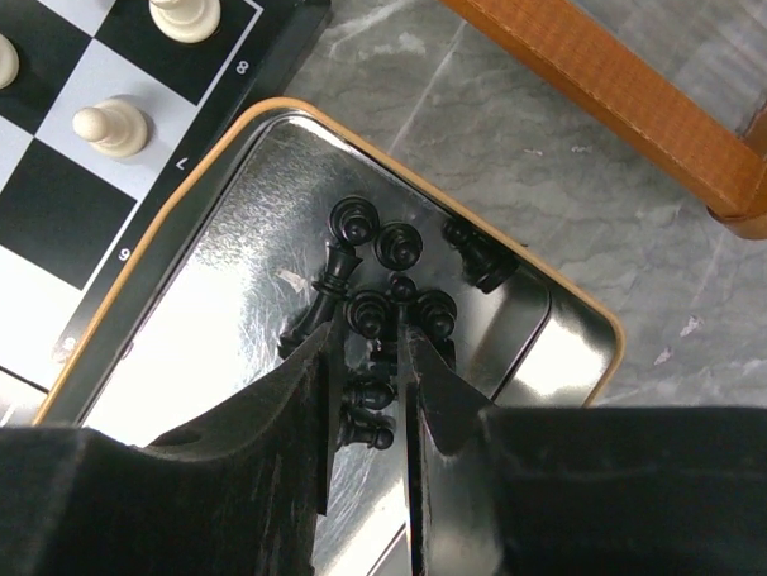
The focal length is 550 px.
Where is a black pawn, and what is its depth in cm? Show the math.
Position in the image: (398, 246)
Edges: (375, 246), (422, 246)
Apparent size = 422 − 375 = 47 px
Actual size ≈ 1.5 cm
Depth = focal length × actual size / apparent size = 550 × 1.5 / 47 = 17.6 cm
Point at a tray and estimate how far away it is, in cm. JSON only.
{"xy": [208, 296], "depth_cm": 17.7}
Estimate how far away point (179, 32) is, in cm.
14.4
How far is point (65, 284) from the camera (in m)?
0.157
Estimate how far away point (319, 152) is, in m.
0.173
